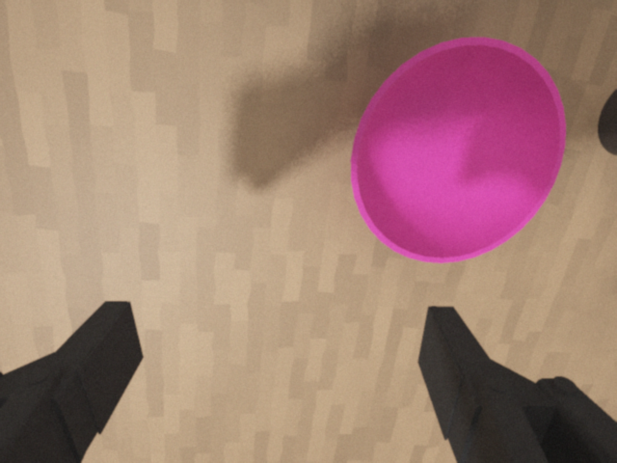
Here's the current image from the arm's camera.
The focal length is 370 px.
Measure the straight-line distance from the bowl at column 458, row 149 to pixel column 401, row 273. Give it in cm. approx. 7.8 cm
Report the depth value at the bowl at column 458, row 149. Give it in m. approx. 0.197 m
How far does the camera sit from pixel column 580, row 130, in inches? approx. 8.1 in
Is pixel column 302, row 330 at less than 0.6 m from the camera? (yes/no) yes
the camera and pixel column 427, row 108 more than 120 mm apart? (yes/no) yes
